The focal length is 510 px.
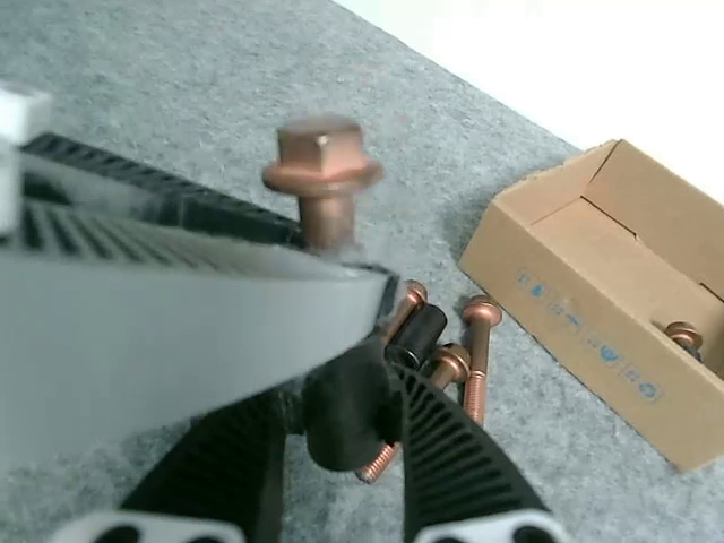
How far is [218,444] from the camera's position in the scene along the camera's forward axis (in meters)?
0.089

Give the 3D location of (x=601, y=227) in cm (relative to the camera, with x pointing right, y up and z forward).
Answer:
(15.7, 3.1, 35.8)

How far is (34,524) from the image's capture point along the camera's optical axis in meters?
0.159

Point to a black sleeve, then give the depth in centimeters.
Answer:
(348, 421), 10.8 centimeters

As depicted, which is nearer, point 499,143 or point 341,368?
point 341,368

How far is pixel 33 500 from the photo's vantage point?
0.163 meters

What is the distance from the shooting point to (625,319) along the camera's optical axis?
0.227 m

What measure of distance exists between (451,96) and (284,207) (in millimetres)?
225

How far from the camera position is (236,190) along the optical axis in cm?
28.8

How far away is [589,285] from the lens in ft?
0.770

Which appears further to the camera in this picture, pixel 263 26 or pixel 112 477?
pixel 263 26

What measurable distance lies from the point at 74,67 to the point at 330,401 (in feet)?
1.079

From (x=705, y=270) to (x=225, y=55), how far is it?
37.3 cm

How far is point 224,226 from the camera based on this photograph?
110 mm

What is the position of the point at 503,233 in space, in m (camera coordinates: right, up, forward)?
(0.065, 0.019, 0.259)

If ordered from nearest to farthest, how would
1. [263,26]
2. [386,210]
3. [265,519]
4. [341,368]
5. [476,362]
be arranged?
[265,519] < [341,368] < [476,362] < [386,210] < [263,26]

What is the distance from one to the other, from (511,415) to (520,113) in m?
0.311

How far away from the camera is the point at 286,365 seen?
0.234 feet
